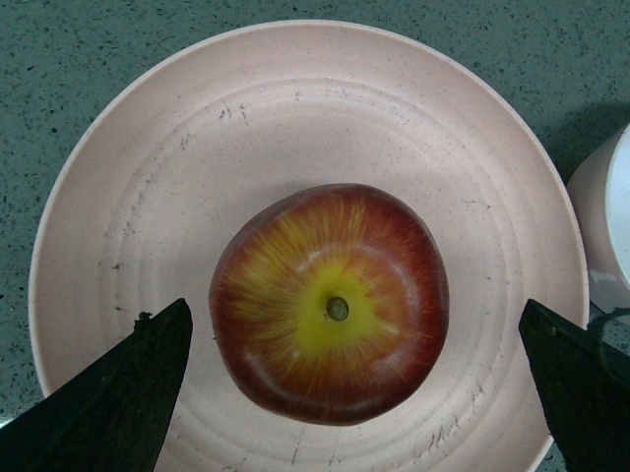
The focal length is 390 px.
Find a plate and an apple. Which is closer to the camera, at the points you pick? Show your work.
Plate: at (261, 113), depth ≈ 18.3 cm
Apple: at (329, 287), depth ≈ 10.8 cm
Comparison: 10.8 < 18.3
Closer to the camera: apple
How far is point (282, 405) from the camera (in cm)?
10.8
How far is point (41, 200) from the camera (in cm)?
17.9
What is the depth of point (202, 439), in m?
0.16
